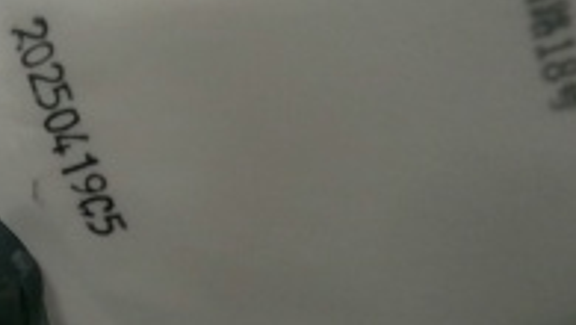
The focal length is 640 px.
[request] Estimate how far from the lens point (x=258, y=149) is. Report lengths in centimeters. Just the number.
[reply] 6.3
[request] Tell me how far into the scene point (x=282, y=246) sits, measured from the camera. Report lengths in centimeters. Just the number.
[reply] 6.7
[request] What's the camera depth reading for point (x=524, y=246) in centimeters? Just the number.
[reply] 6.4
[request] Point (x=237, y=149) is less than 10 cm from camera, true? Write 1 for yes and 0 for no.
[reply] 1
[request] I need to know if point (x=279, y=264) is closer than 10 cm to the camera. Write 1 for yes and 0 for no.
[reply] 1
